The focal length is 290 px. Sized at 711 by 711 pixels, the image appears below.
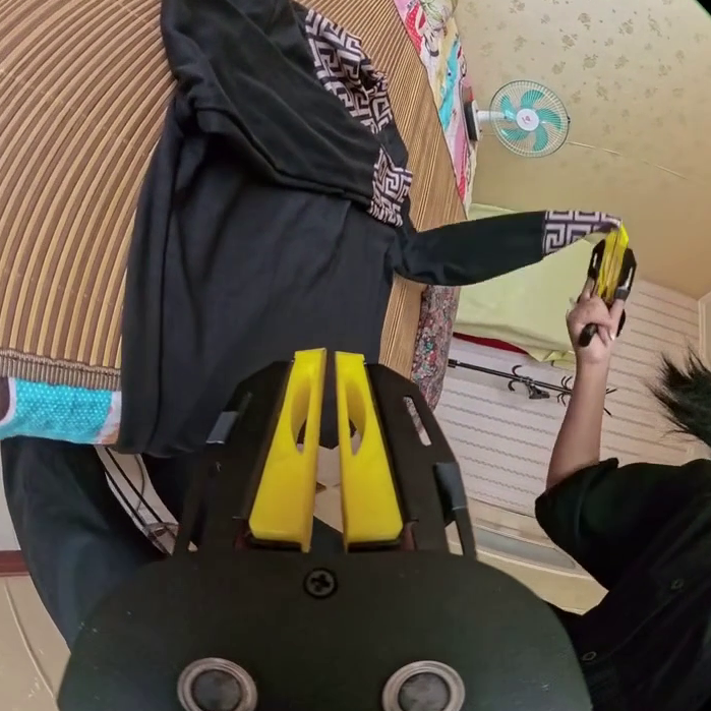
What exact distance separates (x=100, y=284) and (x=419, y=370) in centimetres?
73.2

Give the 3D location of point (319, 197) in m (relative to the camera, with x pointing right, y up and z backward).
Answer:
(-0.037, 0.174, -0.288)

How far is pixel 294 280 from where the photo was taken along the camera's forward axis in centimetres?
27.9

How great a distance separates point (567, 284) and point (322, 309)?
2146 mm

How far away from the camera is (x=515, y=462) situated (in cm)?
201.3

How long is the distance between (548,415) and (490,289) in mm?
1092

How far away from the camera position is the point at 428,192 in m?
0.644

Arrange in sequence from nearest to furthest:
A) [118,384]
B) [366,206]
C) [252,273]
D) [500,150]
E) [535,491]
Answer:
[118,384] < [252,273] < [366,206] < [500,150] < [535,491]

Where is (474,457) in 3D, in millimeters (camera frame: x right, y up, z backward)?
(981, -821, -2154)

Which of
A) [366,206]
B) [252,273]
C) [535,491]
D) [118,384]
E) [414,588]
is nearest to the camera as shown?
[414,588]

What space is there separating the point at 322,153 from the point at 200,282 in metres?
0.194

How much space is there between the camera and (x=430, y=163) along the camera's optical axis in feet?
2.063

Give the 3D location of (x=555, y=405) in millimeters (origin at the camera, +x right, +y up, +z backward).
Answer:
(1588, -383, -1941)

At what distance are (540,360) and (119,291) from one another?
242.5 cm

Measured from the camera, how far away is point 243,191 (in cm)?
19.9

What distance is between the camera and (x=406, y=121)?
45.9 cm

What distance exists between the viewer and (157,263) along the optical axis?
0.485ft

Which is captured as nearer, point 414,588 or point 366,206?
point 414,588

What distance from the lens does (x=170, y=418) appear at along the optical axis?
7.14 inches

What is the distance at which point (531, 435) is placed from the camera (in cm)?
199.4

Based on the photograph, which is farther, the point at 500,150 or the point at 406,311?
the point at 500,150

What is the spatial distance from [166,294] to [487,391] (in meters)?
2.373

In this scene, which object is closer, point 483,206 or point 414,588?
point 414,588
